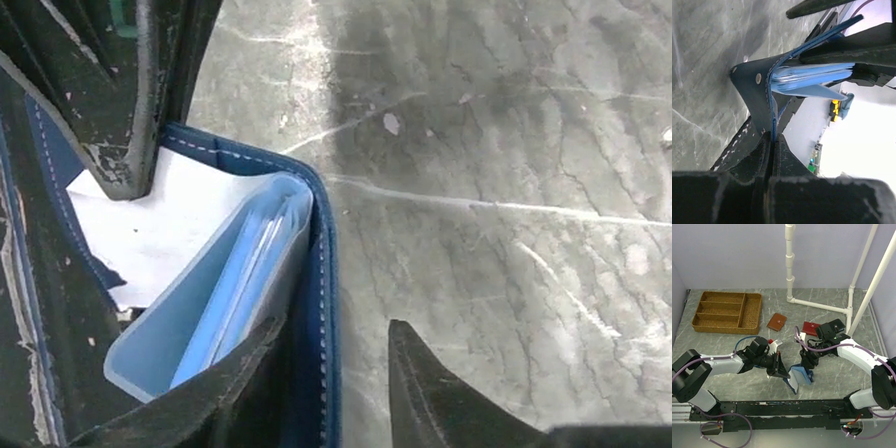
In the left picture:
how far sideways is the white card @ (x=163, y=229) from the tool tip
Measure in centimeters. Probably 5.0 cm left.
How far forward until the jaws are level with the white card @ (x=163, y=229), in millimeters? Something like 31 mm.
